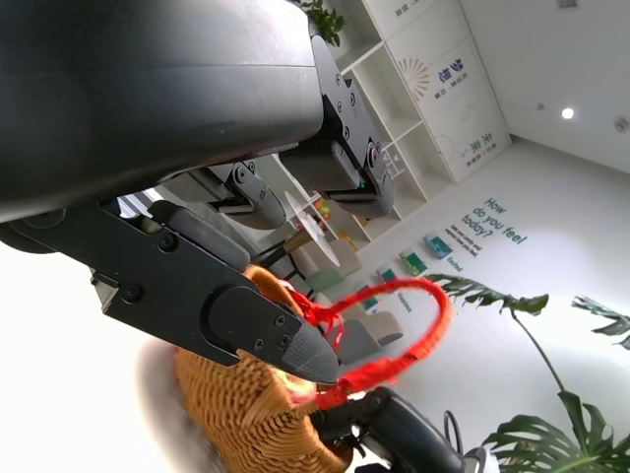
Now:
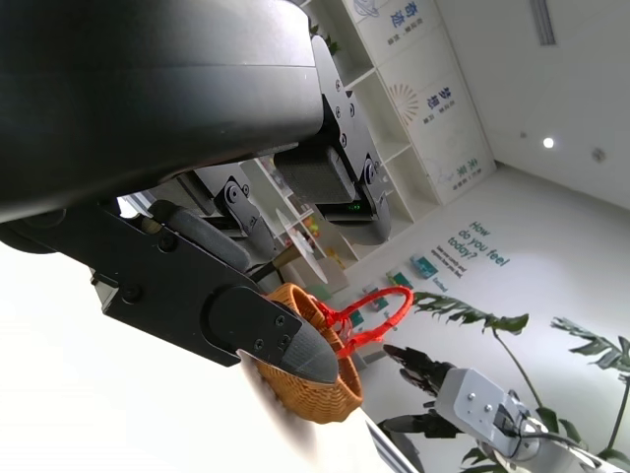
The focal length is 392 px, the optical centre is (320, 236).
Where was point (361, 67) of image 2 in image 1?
[369, 41]
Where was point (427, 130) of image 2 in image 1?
[439, 105]
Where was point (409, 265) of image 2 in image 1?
[423, 245]
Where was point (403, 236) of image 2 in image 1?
[415, 216]
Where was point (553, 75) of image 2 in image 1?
[574, 40]
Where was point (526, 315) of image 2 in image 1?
[546, 296]
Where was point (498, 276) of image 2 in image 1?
[515, 254]
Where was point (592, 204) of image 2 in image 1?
[614, 177]
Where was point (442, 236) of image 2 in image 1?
[456, 215]
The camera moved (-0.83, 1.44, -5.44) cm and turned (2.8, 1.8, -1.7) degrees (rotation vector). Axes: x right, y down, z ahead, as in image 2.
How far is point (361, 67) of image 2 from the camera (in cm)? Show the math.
Same point in image 1: (369, 41)
Lens distortion: small
Corrected for the turn = (369, 41) rotated by (-2.8, -1.8, 1.7) degrees = (361, 66)
Shift in y = 66 − 67 = -1 px, too small to triangulate
Depth ≈ 366.7 cm
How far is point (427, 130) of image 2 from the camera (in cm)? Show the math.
Same point in image 1: (439, 105)
Lens distortion: small
Corrected for the turn = (439, 105) rotated by (-2.8, -1.8, 1.7) degrees = (427, 130)
Shift in x = 427 − 427 = 0 px, too small to triangulate
Depth ≈ 380.4 cm
